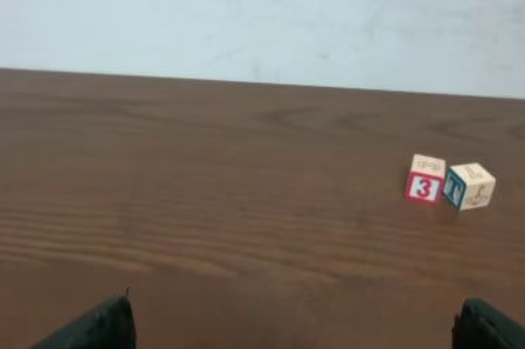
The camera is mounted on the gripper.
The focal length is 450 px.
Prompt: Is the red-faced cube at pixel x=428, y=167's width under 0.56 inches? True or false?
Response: false

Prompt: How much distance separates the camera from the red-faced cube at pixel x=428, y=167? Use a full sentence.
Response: The red-faced cube at pixel x=428, y=167 is at a depth of 15.7 inches.

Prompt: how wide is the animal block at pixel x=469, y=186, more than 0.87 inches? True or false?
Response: true

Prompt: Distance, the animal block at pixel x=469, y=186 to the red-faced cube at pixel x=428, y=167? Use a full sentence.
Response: The distance of the animal block at pixel x=469, y=186 from the red-faced cube at pixel x=428, y=167 is about 1.5 inches.

